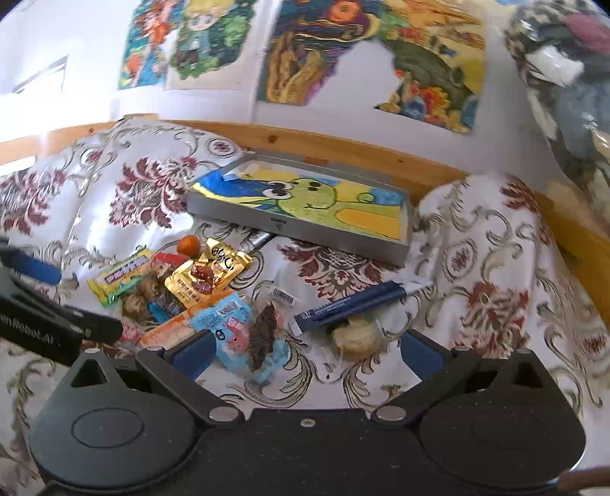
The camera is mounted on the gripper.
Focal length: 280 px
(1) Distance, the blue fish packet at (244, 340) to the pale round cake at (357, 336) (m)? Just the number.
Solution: 0.113
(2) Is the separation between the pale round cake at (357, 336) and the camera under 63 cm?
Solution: Yes.
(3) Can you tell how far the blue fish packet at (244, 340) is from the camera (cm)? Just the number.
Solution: 26.3
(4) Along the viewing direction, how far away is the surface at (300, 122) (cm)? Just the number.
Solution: 63.0
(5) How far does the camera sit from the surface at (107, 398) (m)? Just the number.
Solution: 0.050
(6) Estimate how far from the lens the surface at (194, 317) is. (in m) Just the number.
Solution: 0.257
